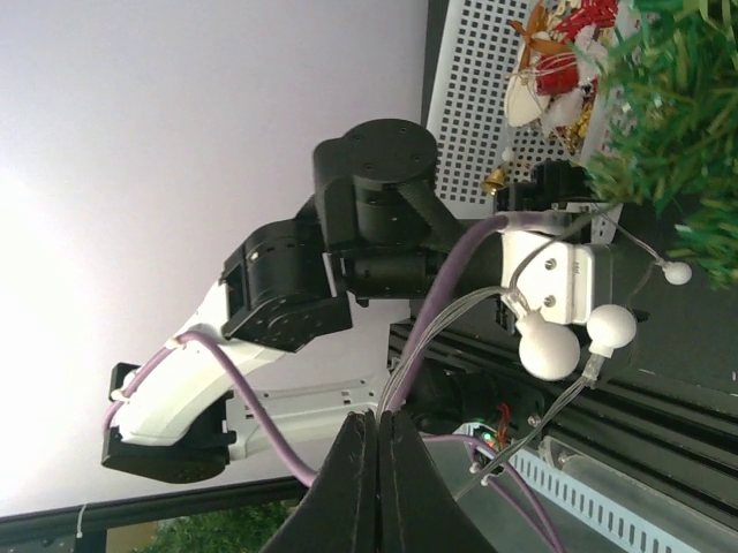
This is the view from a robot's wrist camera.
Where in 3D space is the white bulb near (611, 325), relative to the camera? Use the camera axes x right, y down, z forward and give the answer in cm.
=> 12.6, 2.4, 22.8
